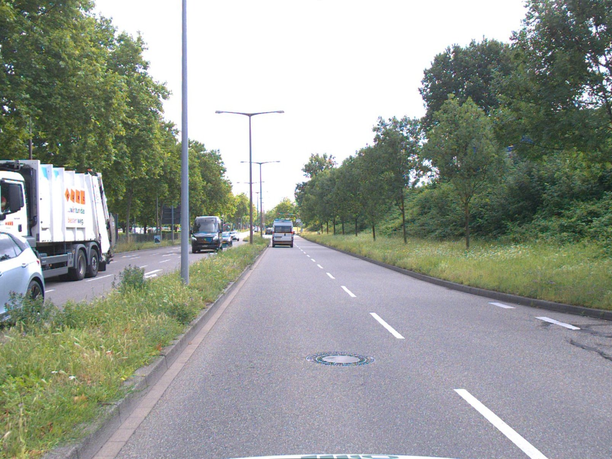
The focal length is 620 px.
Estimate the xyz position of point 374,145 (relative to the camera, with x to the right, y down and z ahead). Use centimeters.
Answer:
(521, -609, 4681)

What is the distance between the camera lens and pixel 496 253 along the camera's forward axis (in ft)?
80.9

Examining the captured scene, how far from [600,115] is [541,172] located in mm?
19617

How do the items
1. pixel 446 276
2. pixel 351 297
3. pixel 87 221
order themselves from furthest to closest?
pixel 87 221 > pixel 446 276 > pixel 351 297

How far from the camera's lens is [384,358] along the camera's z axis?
772 cm

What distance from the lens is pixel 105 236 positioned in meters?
23.0

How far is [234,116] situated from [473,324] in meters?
40.2

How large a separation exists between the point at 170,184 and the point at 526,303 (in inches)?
2032

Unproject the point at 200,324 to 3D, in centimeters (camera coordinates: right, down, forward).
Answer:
(-159, 136, 937)

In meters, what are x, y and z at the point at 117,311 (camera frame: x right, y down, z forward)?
(-2.89, 1.20, 9.54)

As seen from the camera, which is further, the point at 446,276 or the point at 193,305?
the point at 446,276

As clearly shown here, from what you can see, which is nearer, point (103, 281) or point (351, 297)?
point (351, 297)

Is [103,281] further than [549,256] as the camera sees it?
No

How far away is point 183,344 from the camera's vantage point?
7.90 meters

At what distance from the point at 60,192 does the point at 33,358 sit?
13945 mm

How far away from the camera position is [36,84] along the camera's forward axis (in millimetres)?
27261

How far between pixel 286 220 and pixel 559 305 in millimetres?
47523

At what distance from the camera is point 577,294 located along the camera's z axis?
13.2 m

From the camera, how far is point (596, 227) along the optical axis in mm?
23587

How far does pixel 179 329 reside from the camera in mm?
8247

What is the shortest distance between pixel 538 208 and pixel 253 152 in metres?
24.4

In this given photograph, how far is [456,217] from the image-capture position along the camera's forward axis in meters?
38.6

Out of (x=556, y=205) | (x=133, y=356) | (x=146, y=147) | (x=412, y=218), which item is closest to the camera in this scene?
(x=133, y=356)
